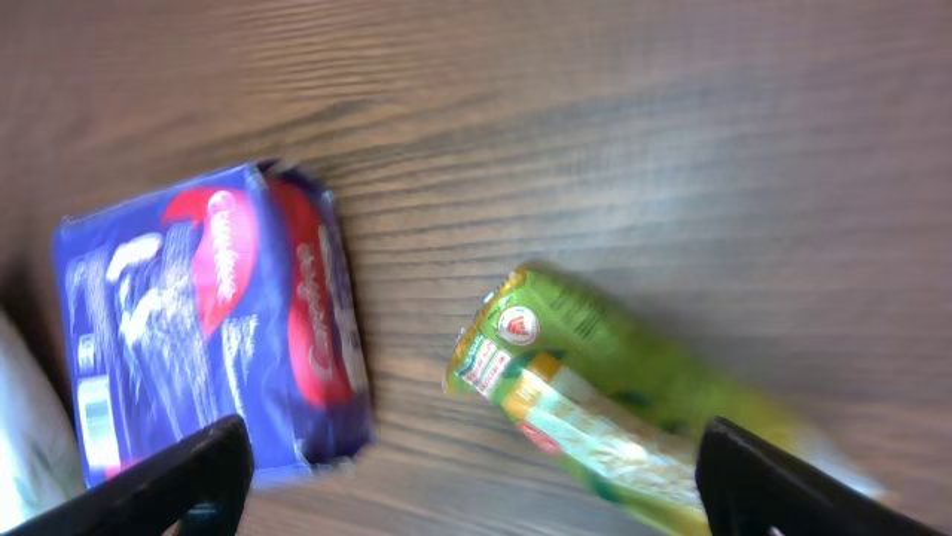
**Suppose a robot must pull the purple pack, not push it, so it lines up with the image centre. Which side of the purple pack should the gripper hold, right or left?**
right

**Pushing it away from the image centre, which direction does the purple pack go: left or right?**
left

